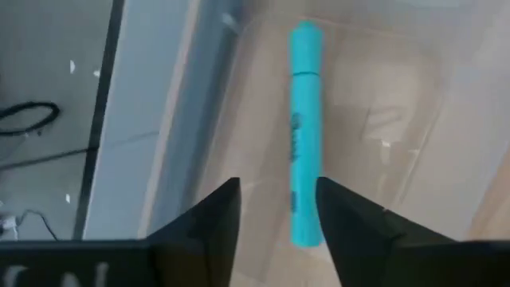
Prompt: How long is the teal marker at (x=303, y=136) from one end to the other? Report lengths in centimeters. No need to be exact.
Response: about 11 cm

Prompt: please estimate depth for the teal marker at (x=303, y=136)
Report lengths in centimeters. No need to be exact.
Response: about 12 cm

